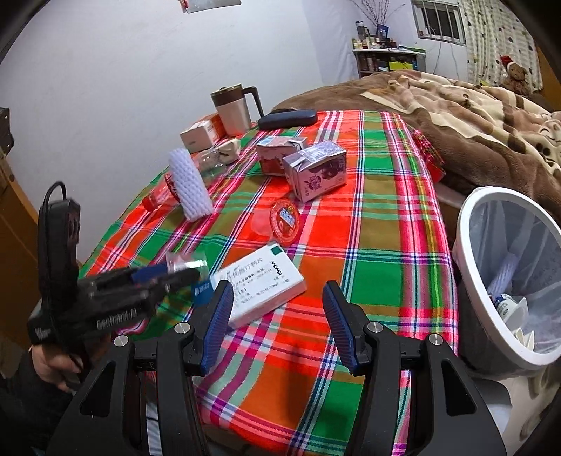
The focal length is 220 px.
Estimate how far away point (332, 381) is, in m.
0.121
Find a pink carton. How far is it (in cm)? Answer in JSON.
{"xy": [314, 170], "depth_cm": 23.2}
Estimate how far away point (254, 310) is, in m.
0.163
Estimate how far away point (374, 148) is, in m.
0.307
